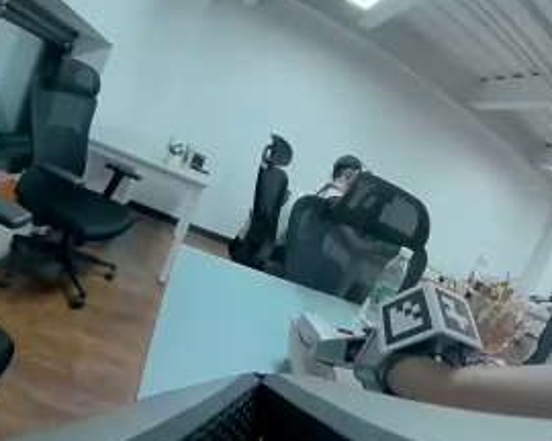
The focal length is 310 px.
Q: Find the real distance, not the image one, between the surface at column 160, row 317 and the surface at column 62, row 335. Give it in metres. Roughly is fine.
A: 1.03 metres.
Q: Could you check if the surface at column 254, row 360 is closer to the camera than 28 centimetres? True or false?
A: False.
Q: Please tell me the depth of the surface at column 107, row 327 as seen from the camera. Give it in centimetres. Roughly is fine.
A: 130 centimetres.
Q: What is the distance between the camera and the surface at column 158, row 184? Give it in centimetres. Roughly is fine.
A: 292 centimetres.
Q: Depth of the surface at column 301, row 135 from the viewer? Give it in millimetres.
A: 3047 millimetres.
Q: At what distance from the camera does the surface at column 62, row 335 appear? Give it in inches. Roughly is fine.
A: 44 inches.
